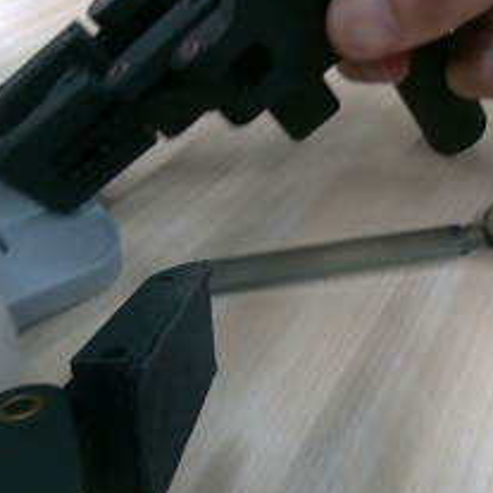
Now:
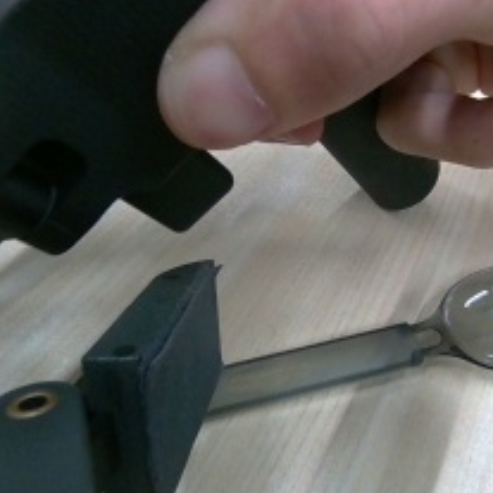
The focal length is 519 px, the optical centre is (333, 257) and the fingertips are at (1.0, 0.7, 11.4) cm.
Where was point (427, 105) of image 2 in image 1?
[486, 57]
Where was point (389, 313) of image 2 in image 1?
[444, 219]
